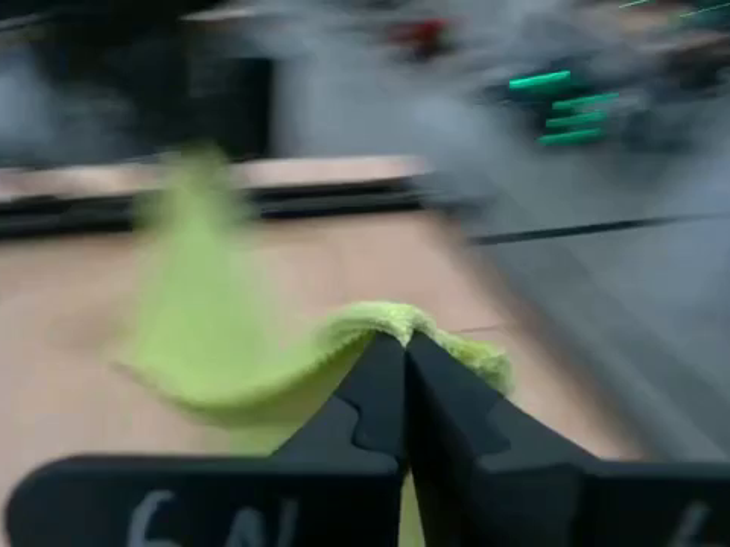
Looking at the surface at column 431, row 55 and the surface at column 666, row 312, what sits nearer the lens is the surface at column 666, row 312.
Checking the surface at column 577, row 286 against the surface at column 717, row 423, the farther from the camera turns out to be the surface at column 577, row 286.
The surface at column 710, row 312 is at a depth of 2.39 m.
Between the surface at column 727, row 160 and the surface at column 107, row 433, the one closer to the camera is the surface at column 107, row 433.
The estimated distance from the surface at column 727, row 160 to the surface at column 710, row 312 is 2.13 m.
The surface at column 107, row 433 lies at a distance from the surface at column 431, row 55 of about 4.86 m.
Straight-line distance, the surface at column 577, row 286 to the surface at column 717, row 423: 0.78 m.
